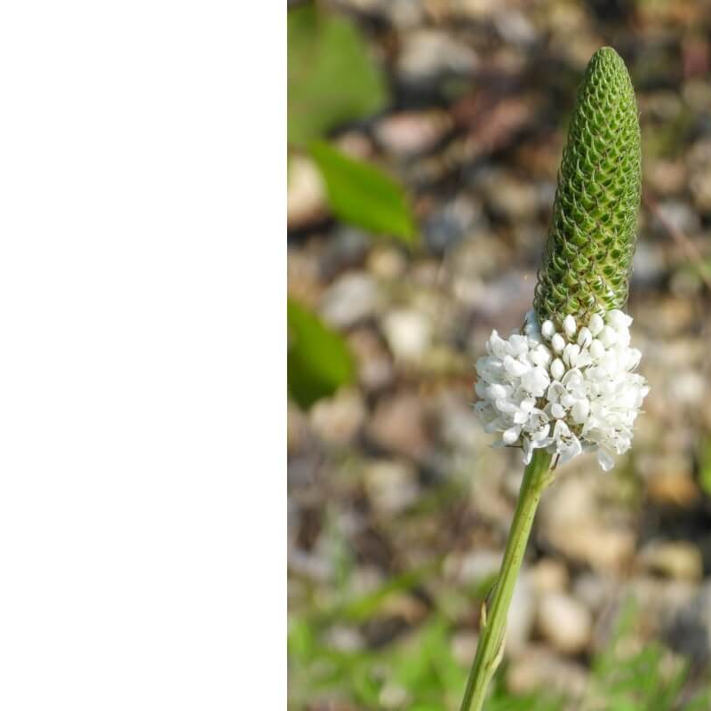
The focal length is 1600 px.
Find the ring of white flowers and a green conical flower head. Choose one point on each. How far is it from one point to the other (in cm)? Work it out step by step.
Ring of white flowers: at (563, 387), depth ≈ 17.3 cm
Green conical flower head: at (595, 198), depth ≈ 17.1 cm
Offset across the image ≈ 2.1 cm
Depth offset = 17.3 − 17.1 = 0.2 cm
Straight-line distance = √(offset across the image² + depth offset²) = √(2.1² + 0.2²) = 2.1 cm
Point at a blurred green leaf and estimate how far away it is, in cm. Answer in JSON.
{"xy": [314, 357], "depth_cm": 22.2}
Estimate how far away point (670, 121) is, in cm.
24.4
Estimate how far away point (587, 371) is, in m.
0.17
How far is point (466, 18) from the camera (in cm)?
23.6
